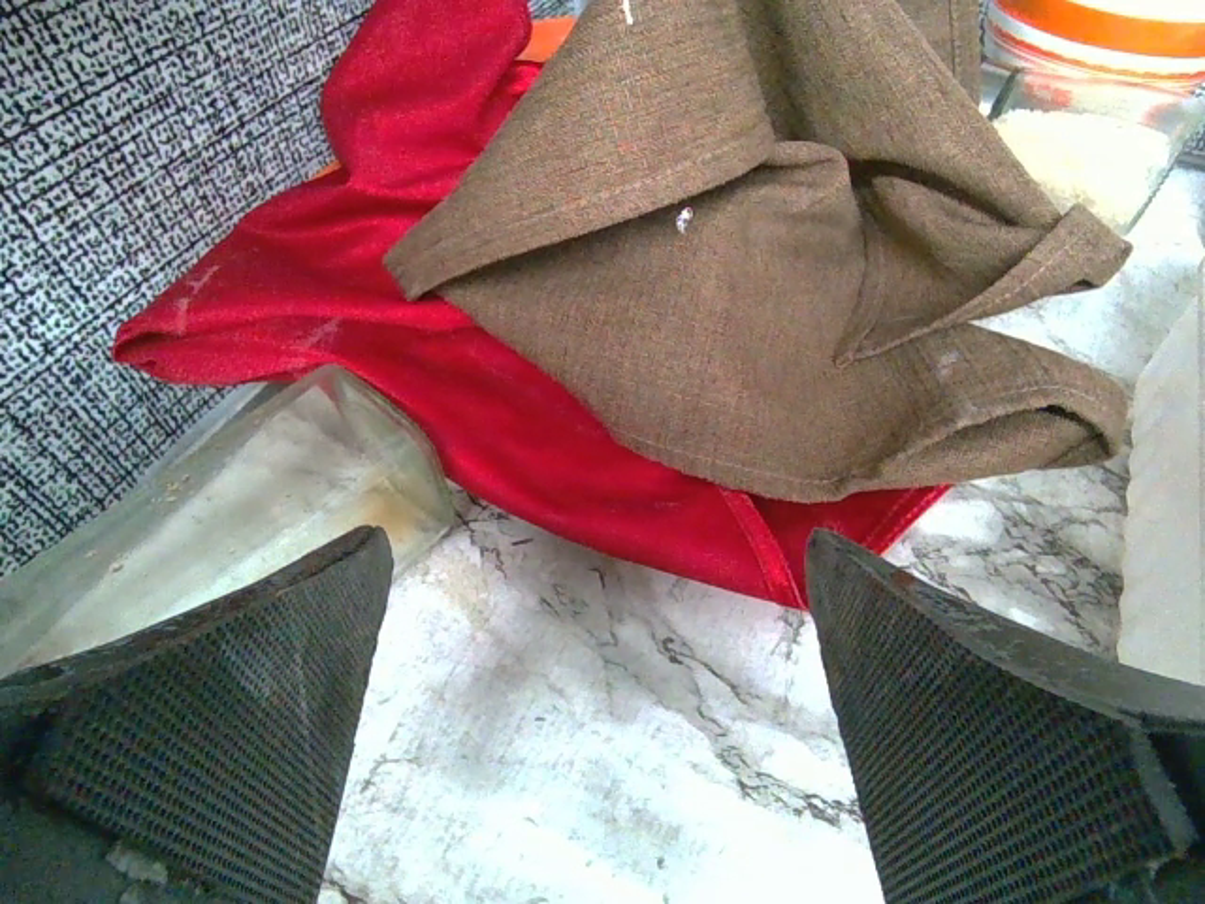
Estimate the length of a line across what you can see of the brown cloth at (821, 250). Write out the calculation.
Actual size ≈ 24.9 cm
Opposite edges: (394, 250), (1128, 250)
Size in pixels = 1128 - 394 = 734 px
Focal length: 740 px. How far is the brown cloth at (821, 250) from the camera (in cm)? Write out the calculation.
Depth = focal length × actual size / size in pixels = 740 × 24.9 / 734 = 25.1 cm
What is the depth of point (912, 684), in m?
0.10
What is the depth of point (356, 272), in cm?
31.2
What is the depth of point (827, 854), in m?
0.19
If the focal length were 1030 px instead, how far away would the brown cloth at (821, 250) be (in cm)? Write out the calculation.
Depth = focal length × actual size / size in pixels = 1030 × 24.9 / 734 = 34.9 cm
